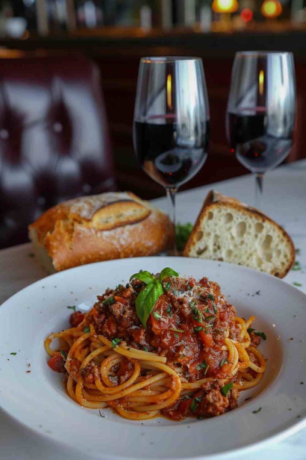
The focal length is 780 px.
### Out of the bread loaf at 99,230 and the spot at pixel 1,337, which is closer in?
The spot at pixel 1,337, by the look of it.

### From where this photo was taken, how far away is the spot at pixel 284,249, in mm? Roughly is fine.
Roughly 783 millimetres from the viewpoint.

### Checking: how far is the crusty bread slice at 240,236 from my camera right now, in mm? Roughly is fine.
That's 799 millimetres.

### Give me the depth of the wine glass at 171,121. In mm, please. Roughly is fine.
Its depth is about 739 millimetres.

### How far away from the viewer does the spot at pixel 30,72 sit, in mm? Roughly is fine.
1090 millimetres, roughly.

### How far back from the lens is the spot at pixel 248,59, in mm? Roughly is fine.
The depth is 816 millimetres.

